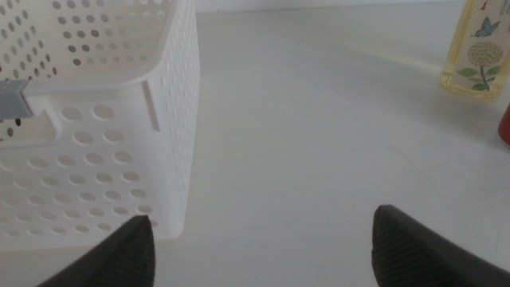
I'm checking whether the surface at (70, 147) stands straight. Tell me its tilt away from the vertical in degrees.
3 degrees
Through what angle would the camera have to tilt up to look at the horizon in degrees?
41 degrees
